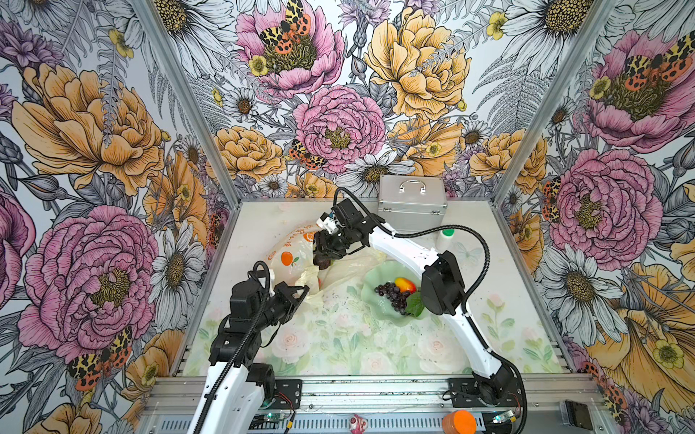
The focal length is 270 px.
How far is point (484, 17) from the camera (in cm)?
77.7
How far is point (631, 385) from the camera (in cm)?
67.6
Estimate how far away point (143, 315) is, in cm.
73.1
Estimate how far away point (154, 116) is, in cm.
77.7
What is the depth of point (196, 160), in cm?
99.0
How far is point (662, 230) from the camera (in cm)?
60.9
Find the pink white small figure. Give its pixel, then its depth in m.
(358, 425), 0.667 m
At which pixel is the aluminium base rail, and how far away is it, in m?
(328, 404), 0.742 m
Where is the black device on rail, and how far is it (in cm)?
(573, 413), 70.5 cm
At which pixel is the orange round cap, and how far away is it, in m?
(454, 422), 0.627 m
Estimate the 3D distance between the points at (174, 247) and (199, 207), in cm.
19.5
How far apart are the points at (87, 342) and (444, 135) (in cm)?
117.5
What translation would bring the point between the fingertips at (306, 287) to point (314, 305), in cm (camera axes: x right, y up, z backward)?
2.4, -4.5, 2.0
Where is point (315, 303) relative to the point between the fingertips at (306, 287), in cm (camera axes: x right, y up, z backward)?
2.9, -3.8, 2.9
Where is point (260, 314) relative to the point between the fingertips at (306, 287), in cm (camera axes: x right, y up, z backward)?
-8.1, -3.0, 14.1
